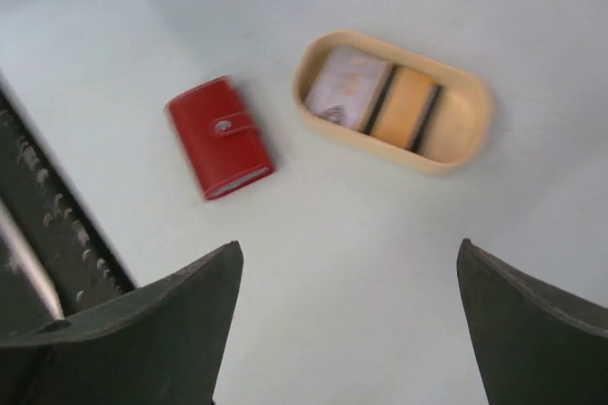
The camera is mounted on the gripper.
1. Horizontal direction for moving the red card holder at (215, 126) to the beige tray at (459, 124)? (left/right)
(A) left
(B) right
B
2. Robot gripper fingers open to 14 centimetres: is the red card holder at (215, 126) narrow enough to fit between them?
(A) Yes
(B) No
A
